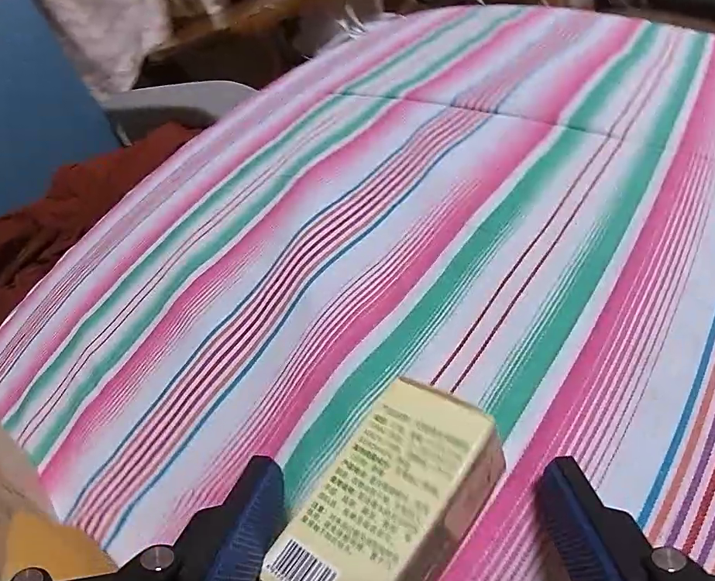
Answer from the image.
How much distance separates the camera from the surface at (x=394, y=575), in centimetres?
8.7 cm.
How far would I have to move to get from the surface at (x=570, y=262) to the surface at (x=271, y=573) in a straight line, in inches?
5.7 in.
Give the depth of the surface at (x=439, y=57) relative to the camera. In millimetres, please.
347 mm.
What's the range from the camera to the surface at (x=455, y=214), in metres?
0.205 m.
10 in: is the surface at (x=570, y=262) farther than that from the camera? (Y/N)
N.
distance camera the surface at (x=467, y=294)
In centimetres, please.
17.1 cm.
